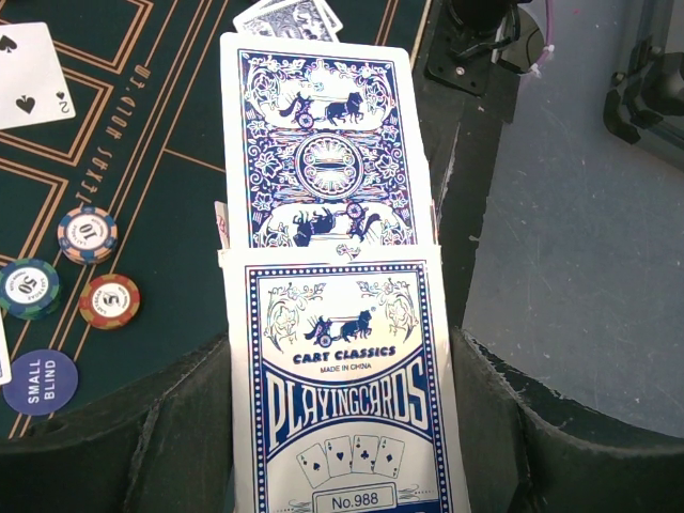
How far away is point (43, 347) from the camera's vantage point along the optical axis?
35.7cm

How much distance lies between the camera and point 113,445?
0.067 m

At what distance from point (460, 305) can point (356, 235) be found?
1.079 feet

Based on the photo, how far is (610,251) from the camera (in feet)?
1.649

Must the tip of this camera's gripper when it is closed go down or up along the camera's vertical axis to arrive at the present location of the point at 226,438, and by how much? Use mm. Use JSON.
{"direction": "down", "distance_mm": 20}

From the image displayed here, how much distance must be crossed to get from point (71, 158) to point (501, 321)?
0.413 metres

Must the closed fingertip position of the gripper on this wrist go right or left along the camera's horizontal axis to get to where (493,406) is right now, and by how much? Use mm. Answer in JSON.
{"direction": "right", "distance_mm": 27}

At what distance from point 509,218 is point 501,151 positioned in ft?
0.250

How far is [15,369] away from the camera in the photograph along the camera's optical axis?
0.347m

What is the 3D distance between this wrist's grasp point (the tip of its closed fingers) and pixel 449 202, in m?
0.342

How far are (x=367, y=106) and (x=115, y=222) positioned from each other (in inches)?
12.05

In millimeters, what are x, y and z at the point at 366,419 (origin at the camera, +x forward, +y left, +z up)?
(128, -7, -46)

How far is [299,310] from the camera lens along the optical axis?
0.428ft

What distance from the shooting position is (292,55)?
0.485ft

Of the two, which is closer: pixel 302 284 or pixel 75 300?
pixel 302 284

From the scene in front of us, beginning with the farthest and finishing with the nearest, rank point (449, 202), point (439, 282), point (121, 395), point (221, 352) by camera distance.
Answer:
point (449, 202)
point (439, 282)
point (221, 352)
point (121, 395)

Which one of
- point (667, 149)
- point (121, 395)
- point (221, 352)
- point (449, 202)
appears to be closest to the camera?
point (121, 395)

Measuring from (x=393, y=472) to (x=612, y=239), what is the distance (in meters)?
0.490

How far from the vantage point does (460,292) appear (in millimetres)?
445

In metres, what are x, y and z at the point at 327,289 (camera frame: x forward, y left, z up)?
(0.133, 0.004, -0.009)

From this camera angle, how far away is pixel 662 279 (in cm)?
51.4

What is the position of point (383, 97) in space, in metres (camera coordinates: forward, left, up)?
(0.151, -0.014, 0.052)

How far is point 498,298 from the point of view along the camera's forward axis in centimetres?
45.6

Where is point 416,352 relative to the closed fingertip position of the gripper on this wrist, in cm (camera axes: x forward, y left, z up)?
(-1.4, -2.0, -0.3)

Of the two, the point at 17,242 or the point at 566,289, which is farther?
the point at 566,289

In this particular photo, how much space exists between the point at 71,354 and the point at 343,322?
0.312m
